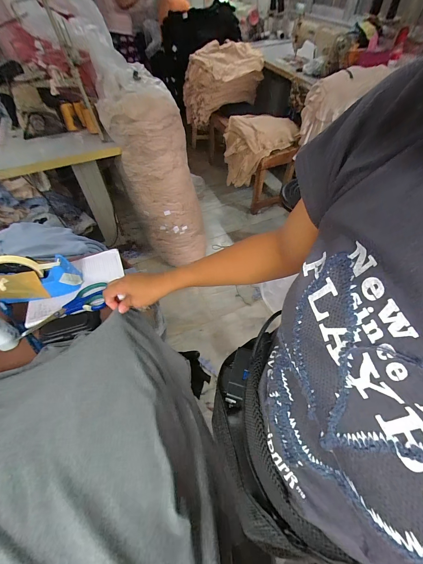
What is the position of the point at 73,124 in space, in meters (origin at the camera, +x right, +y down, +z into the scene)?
(-0.663, -0.752, 1.202)

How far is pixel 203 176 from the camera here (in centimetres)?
208.6

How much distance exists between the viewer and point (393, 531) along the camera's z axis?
141 mm

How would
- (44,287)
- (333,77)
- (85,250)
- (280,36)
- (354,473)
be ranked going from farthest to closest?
(280,36), (333,77), (85,250), (44,287), (354,473)

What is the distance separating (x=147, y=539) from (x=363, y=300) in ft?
1.22

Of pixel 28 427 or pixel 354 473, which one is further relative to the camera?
pixel 28 427

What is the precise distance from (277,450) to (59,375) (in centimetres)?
35.5

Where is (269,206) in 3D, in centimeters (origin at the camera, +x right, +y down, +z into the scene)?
(46.8, -60.6, 201.5)

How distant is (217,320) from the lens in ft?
4.82

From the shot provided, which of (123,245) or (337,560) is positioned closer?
(337,560)

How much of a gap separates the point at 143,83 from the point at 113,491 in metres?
1.36

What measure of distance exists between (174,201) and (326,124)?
3.409 ft

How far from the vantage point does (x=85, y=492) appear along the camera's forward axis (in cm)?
33.2

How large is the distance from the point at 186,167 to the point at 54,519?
1282 millimetres

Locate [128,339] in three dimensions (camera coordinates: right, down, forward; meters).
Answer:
(-0.147, 0.102, 0.444)

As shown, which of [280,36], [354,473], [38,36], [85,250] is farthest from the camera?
[280,36]

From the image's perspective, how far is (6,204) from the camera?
1.47 m

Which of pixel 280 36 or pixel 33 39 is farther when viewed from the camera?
pixel 280 36

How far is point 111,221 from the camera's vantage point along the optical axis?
1657 mm

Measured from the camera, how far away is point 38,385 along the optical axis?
1.328 ft

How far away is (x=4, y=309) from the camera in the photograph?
0.53m

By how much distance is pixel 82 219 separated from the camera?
181.3 centimetres

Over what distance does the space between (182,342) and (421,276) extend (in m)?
1.32
